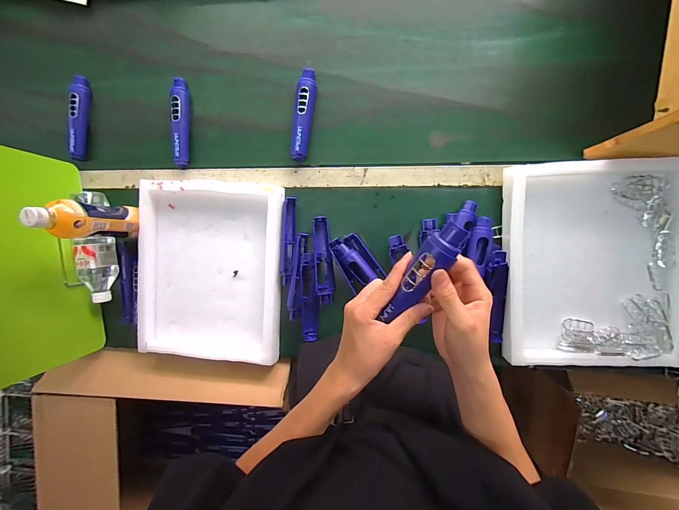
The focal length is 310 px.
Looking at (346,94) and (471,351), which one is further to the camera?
(346,94)

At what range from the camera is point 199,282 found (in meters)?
0.645

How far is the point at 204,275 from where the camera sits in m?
0.641

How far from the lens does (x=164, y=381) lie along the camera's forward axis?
673 millimetres

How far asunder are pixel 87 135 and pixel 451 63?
0.761 metres

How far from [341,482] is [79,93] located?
84.1 cm

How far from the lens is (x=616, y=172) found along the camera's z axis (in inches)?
20.51

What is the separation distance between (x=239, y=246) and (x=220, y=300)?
0.123 meters

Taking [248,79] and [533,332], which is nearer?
[533,332]

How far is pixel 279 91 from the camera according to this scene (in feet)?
2.010

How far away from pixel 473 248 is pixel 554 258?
150 millimetres

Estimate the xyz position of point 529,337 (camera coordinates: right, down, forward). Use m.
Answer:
(0.337, 0.147, 0.545)

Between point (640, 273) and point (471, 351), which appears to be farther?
point (640, 273)

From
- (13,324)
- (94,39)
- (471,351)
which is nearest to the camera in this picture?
(471,351)

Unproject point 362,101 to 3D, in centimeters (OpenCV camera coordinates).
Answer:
(4.4, -29.5, 59.3)

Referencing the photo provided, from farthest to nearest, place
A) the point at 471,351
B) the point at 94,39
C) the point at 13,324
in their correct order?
1. the point at 94,39
2. the point at 13,324
3. the point at 471,351

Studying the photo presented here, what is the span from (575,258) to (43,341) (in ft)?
3.252

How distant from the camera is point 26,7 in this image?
61.4cm

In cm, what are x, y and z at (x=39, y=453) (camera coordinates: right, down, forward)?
(-64.3, 42.6, 65.9)

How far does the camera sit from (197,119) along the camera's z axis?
2.072 ft

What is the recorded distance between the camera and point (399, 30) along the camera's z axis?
586mm

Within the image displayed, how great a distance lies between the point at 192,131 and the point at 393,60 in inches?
16.70

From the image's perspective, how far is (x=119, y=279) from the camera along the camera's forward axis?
2.193ft
